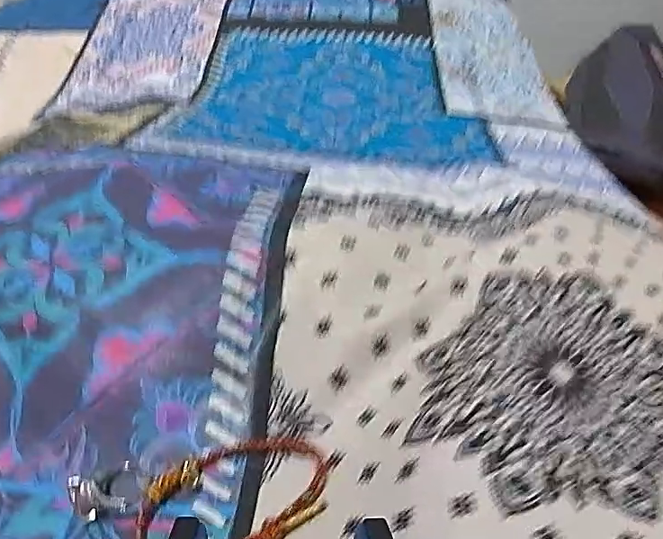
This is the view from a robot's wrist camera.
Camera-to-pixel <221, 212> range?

Maybe 26.2 centimeters.

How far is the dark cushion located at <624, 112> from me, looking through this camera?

The depth is 116.1 centimeters.

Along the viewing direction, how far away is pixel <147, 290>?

Its depth is about 21.7 centimeters.

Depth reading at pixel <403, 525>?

Somewhere near 12.9 centimeters.

